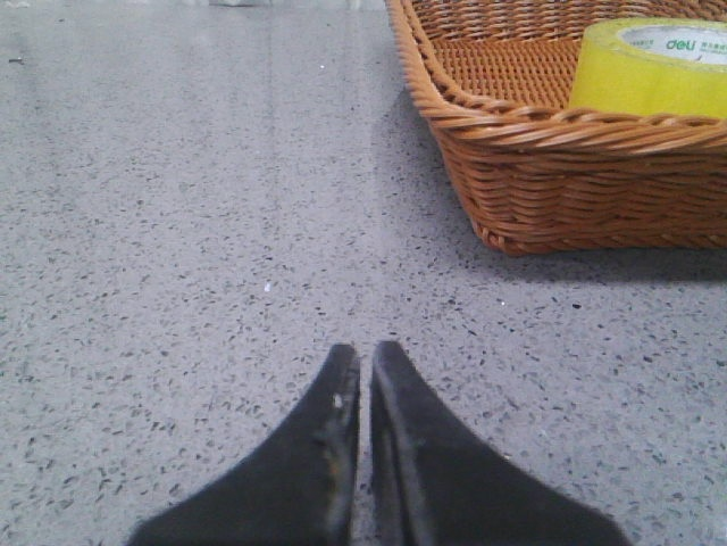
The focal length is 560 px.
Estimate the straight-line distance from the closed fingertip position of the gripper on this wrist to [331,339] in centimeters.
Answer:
7.3

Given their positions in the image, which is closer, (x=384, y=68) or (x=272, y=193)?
(x=272, y=193)

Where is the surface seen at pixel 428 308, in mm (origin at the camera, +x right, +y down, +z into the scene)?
(23, 21, 203)

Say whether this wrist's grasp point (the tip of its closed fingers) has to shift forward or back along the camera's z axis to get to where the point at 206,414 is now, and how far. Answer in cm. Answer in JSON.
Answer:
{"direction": "forward", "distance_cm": 4.6}

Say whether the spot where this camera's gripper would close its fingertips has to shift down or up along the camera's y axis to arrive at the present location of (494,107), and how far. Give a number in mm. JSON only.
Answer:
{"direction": "up", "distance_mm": 77}

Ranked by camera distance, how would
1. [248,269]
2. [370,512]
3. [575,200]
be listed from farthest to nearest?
[248,269] → [575,200] → [370,512]

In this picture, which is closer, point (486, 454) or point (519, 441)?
point (486, 454)

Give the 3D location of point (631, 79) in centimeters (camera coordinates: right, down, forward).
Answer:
(11.3, -7.3, 24.0)

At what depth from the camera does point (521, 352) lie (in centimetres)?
18.6

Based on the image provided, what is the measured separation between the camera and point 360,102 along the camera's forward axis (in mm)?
371

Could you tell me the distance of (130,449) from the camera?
0.153m

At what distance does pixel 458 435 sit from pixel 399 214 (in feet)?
0.603

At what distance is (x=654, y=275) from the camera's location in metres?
0.222

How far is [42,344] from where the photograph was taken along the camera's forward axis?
0.606 feet

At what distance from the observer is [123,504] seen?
0.461 feet

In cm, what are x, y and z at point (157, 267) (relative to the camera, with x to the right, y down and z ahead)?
(-8.1, 0.7, 22.0)

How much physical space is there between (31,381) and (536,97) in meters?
0.311

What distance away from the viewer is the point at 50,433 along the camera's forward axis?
15.7 cm

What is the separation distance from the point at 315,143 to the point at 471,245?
123 mm

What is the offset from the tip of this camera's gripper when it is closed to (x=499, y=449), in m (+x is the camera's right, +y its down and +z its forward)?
(0.038, 0.022, 0.039)

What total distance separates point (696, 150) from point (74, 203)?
0.249m

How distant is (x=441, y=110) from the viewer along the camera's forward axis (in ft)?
0.587

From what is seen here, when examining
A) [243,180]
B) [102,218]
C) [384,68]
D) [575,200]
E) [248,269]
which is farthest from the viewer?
[384,68]

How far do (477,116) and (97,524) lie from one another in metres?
0.150

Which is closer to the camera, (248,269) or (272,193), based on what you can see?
(248,269)

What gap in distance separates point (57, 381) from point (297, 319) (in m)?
0.076

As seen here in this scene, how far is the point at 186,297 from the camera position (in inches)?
8.08
